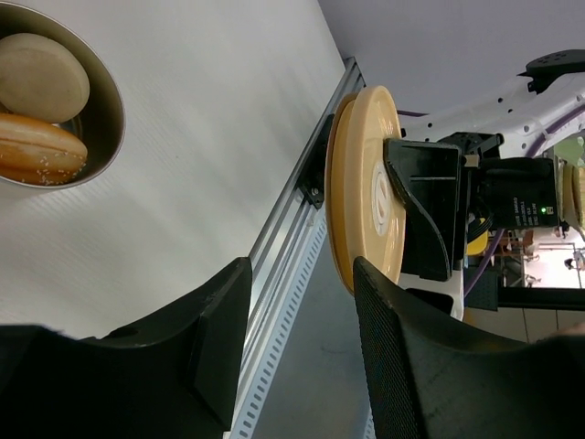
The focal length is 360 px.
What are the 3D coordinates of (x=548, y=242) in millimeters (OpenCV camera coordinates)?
(3808, 343, 5343)

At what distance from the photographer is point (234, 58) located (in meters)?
0.474

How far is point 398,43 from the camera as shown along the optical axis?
76.0 cm

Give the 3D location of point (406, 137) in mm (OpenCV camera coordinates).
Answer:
(162, -122, 529)

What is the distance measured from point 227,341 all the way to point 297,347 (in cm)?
46.6

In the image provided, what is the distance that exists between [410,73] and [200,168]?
23.63 inches

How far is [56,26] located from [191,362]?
26.8 centimetres

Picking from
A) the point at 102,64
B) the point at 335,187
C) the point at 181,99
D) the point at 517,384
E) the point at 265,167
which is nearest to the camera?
the point at 517,384

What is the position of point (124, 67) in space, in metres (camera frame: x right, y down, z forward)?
(-0.167, -0.148, 0.342)

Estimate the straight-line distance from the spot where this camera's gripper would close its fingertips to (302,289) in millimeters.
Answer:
425

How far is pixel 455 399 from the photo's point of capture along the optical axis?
56 mm

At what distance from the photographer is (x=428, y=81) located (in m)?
0.801

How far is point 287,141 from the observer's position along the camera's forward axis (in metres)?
0.564

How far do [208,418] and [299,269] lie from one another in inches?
18.75

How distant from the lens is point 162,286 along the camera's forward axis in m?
0.359

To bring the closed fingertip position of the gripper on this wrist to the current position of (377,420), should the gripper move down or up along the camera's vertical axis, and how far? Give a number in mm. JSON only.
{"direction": "down", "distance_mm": 39}

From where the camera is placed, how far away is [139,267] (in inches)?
13.40

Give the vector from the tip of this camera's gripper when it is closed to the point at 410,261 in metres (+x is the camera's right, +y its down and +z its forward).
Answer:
(0.089, 0.013, 0.132)

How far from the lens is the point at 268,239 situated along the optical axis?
0.507 meters

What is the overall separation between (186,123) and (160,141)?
0.142 feet

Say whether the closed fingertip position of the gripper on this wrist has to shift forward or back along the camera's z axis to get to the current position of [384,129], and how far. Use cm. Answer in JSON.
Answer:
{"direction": "forward", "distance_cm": 5.6}

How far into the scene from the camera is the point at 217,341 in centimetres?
9.5

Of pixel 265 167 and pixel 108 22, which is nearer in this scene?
pixel 108 22

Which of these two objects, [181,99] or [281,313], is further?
[281,313]

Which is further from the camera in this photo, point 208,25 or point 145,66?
point 208,25

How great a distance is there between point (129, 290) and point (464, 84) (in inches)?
30.48

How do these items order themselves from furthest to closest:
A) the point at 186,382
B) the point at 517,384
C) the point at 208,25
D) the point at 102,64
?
the point at 208,25
the point at 102,64
the point at 186,382
the point at 517,384
